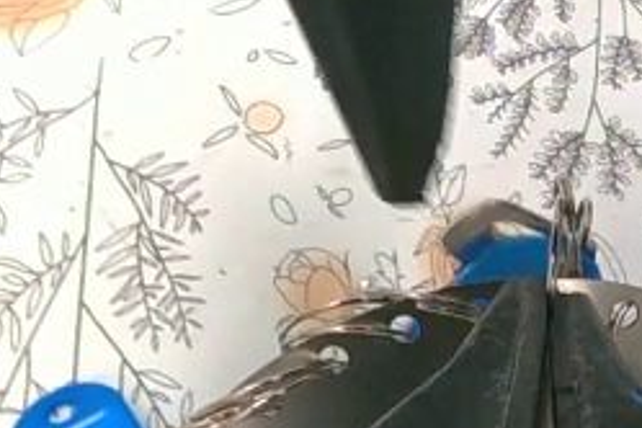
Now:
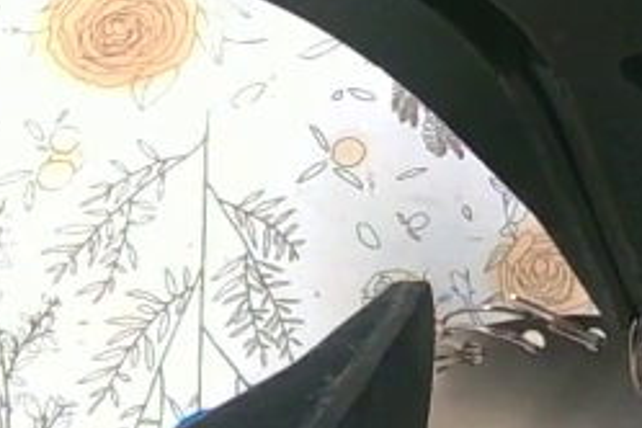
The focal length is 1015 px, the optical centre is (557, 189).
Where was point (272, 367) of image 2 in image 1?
[165, 351]
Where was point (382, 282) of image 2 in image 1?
[298, 261]
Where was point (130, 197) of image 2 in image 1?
[1, 151]
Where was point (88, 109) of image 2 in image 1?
out of view
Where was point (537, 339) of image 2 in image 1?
moved
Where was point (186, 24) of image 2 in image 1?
out of view
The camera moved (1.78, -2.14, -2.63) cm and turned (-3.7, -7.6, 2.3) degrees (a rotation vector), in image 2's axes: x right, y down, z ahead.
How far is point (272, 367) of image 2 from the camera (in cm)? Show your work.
In image 1: (165, 351)
Lens distortion: small
With the camera's turn undone = (165, 351) rotated by (3.7, 7.6, -2.3) degrees = (321, 291)
Disparity in y = 291 - 367 = -76 px
Pixels from centre = 291 - 189 = 102 px
Depth = (focal length * move down - pixels from centre * move ahead) / disparity = (1015 * (-2.14) - 102 * (-2.63)) / (-76) = (-2172.1 - (-268.26)) / (-76) = -1903.84 / (-76) = 25.1 cm
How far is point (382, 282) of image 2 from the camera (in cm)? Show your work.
In image 1: (298, 261)
Lens distortion: small
With the camera's turn undone = (298, 261) rotated by (3.7, 7.6, -2.3) degrees = (440, 202)
Disparity in y = 202 - 282 = -80 px
Pixels from centre = 202 - 189 = 13 px
Depth = (focal length * move down - pixels from centre * move ahead) / disparity = (1015 * (-2.14) - 13 * (-2.63)) / (-80) = (-2172.1 - (-34.19)) / (-80) = -2137.91 / (-80) = 26.7 cm
